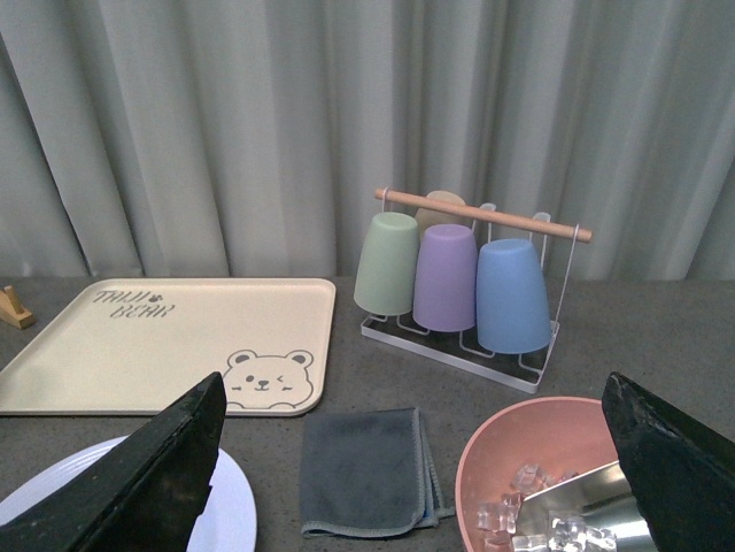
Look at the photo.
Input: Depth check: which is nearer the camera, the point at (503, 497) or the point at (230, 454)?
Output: The point at (503, 497) is closer to the camera.
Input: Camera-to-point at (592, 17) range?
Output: Roughly 58.2 cm.
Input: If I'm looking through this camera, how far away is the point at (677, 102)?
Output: Roughly 62.7 cm from the viewpoint.
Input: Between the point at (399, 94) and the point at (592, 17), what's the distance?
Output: Best guess: 26.3 cm.
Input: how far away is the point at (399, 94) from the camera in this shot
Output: Close to 61.4 cm.
